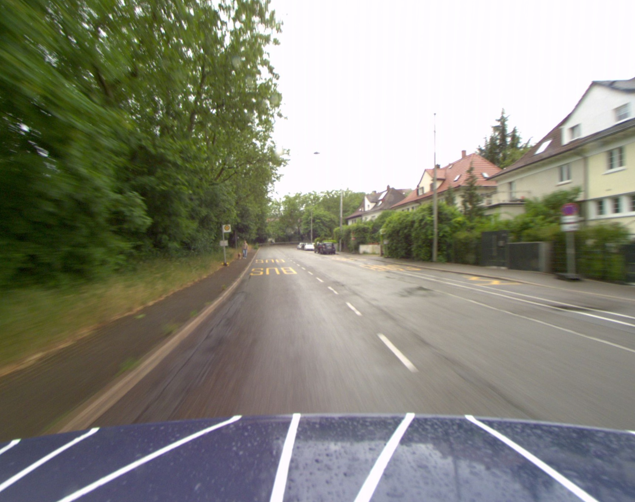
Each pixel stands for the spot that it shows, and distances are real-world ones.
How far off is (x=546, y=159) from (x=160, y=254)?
25814 millimetres

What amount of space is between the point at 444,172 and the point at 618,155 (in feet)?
85.2

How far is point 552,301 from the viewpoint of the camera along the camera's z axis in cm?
926

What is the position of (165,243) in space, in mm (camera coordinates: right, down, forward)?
(-6602, -315, 14099)

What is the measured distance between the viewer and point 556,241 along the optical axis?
43.9ft

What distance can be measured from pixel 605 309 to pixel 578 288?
3615 mm

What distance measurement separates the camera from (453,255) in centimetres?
2100

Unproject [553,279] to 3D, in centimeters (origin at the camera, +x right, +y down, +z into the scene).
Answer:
(869, 106, 1314)

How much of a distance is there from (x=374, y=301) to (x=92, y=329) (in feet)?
22.1

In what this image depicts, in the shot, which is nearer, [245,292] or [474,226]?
[245,292]

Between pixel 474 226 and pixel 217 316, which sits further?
pixel 474 226

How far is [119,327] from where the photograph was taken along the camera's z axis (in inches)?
245

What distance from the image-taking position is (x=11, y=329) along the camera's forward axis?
4461 mm

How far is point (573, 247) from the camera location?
477 inches

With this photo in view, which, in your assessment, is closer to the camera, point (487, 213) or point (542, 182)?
point (542, 182)

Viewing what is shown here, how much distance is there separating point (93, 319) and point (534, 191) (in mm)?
29981

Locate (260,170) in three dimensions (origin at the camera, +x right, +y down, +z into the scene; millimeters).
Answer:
(-4892, -6678, 27681)

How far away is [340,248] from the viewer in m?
50.1

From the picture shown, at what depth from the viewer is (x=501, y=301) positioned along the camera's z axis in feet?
30.7

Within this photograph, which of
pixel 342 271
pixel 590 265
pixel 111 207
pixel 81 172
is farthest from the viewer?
pixel 342 271

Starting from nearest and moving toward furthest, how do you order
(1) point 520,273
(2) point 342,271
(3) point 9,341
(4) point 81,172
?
(3) point 9,341 < (4) point 81,172 < (1) point 520,273 < (2) point 342,271

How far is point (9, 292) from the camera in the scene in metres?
6.24

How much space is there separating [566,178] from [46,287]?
28713mm
